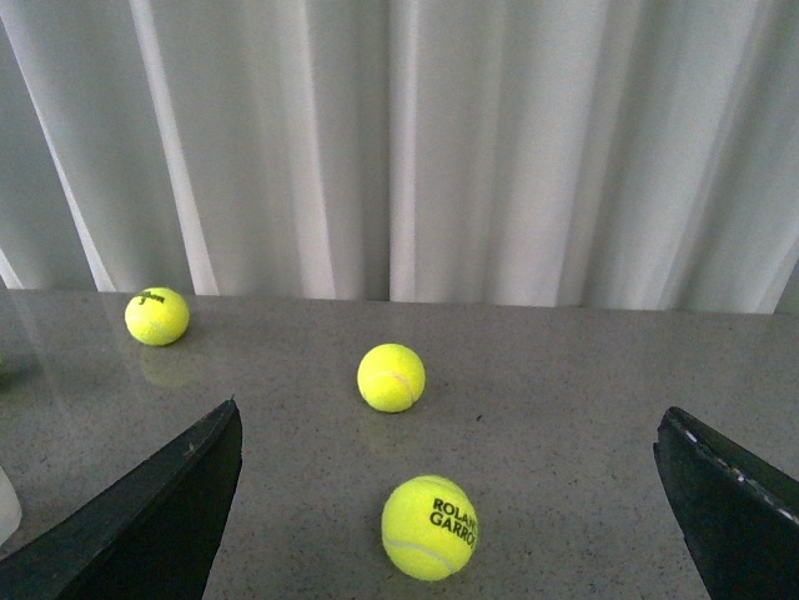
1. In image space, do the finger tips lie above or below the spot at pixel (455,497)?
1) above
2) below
1)
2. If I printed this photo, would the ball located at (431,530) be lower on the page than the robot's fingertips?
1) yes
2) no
1)
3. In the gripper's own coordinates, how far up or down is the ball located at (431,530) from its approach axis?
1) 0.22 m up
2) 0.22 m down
2)
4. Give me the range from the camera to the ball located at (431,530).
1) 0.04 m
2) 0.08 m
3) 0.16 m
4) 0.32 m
4)
